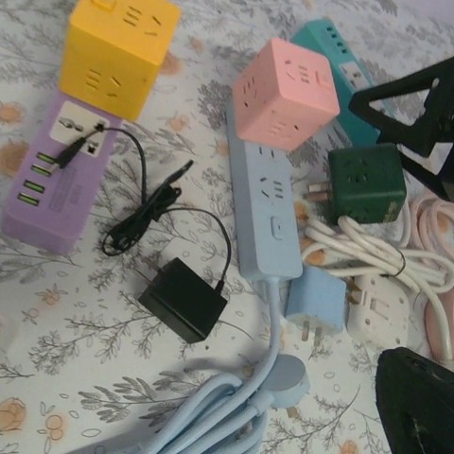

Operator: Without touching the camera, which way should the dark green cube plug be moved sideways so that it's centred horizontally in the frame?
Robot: Left
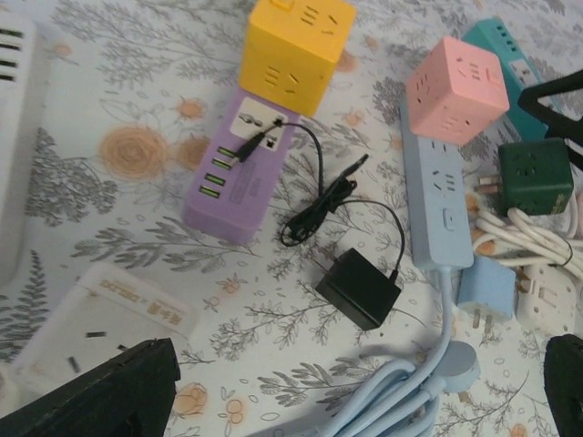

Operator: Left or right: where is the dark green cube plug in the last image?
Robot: Right
